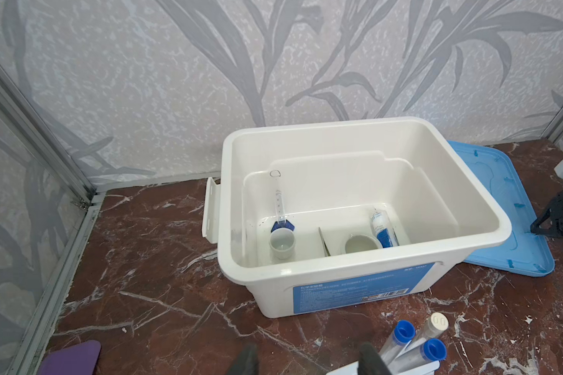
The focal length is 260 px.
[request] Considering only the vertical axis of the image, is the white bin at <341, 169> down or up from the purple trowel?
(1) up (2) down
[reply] 1
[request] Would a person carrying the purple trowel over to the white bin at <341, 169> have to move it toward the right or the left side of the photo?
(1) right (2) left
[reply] 1
